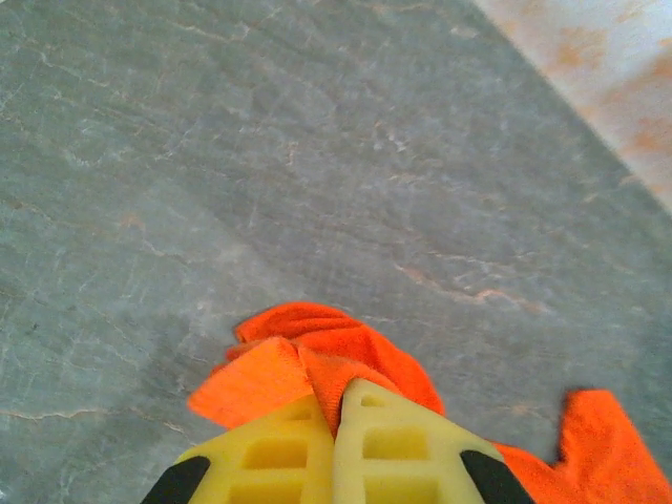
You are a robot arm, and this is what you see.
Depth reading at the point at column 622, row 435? 40.5 cm
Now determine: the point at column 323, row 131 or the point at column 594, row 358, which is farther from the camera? the point at column 594, row 358
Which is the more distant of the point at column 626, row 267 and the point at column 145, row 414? the point at column 626, row 267
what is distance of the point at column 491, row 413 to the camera 38.0 cm
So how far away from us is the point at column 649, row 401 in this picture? 45.4 cm
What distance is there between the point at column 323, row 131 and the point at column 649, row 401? 45.9 cm
